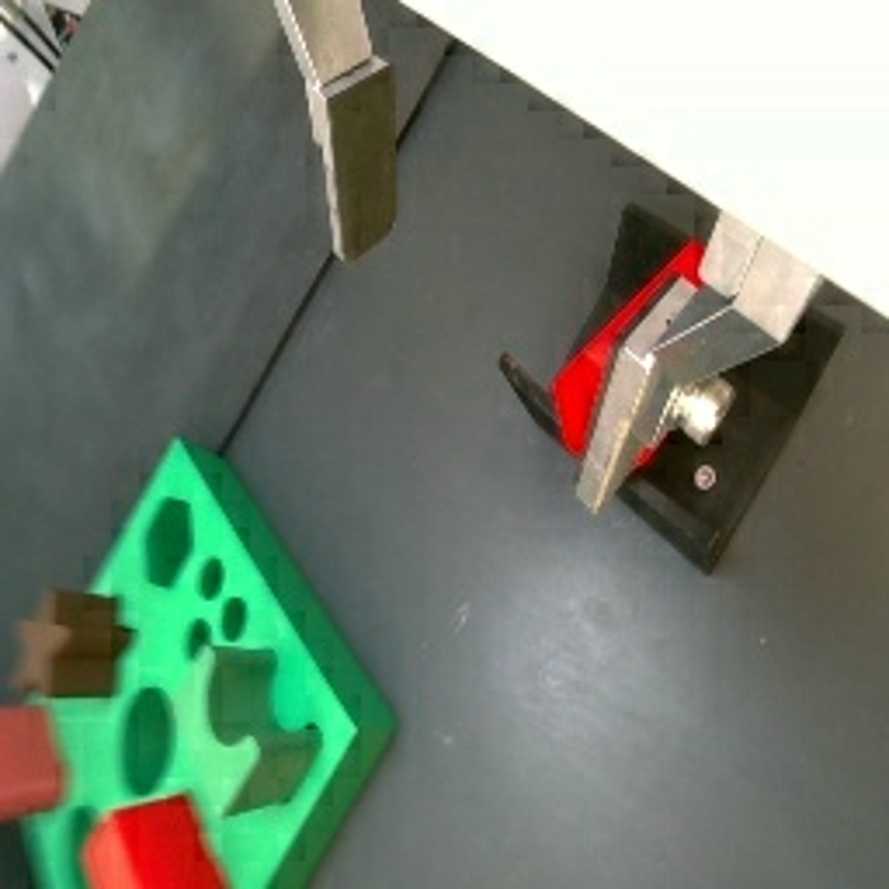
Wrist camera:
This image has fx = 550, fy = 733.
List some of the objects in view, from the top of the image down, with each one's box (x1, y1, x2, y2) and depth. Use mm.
- red block: [552, 240, 705, 458]; 246 mm
- green block: [24, 441, 396, 889]; 305 mm
- brown star-shaped block: [14, 590, 132, 698]; 352 mm
- red block: [83, 795, 226, 889]; 300 mm

